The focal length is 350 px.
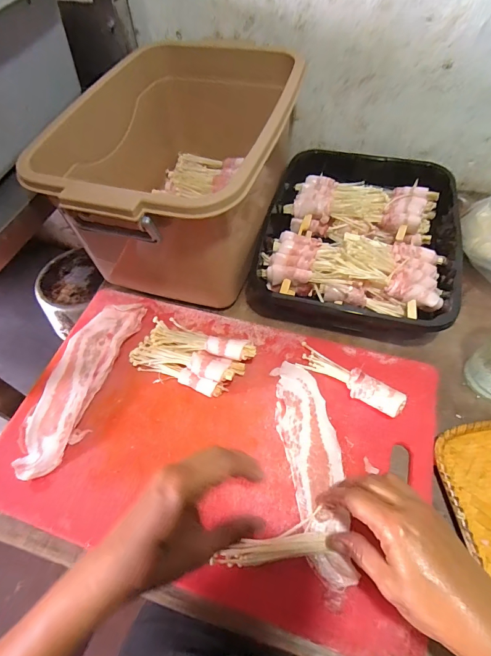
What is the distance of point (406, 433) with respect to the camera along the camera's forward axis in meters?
0.359

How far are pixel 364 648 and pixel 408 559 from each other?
4.30 inches

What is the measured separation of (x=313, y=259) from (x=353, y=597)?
345 millimetres

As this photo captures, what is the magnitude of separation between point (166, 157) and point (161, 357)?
0.353 meters

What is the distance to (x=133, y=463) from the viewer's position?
0.360 meters

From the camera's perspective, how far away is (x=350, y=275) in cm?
41.4

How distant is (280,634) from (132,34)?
2.362 feet

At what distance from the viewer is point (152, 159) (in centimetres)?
54.1

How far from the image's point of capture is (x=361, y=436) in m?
0.362

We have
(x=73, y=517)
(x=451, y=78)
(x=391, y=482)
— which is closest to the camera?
(x=391, y=482)

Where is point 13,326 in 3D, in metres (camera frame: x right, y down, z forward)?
(-0.569, -0.004, 0.858)

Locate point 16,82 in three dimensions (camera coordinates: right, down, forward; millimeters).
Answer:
(-252, -270, 386)

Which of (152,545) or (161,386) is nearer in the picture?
(152,545)

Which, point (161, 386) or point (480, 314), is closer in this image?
point (161, 386)

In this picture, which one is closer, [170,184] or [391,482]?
[391,482]

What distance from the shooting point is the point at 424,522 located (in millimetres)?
239

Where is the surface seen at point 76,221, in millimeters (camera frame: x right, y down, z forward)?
(-168, -106, 348)

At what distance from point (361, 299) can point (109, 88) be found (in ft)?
1.330

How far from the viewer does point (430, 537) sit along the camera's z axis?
233mm

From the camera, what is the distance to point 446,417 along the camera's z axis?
37.2 cm

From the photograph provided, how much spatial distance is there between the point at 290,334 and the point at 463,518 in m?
0.244

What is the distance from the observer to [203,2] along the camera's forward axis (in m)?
0.460

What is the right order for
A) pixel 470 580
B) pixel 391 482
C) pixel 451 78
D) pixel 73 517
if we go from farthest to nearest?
1. pixel 451 78
2. pixel 73 517
3. pixel 391 482
4. pixel 470 580
